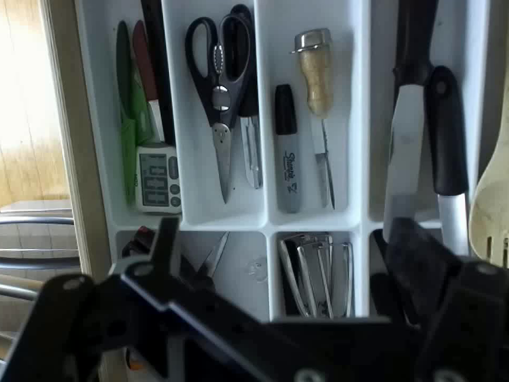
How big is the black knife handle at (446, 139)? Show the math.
Actual span ≈ 12.1 cm
Endpoints: (440, 66), (452, 195)
Apparent span = √((452 − 440)² + (195 − 66)²) = 130 px
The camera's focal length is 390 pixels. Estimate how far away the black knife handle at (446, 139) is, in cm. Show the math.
Depth = focal length × actual span ÷ apparent span = 390 × 12.1 ÷ 130 = 36.3 cm
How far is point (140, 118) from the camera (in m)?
0.456
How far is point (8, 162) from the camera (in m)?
1.713
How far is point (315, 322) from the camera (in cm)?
9.7
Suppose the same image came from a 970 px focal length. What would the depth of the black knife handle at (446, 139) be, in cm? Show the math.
Depth = focal length × actual span ÷ apparent span = 970 × 12.1 ÷ 130 = 90.3 cm
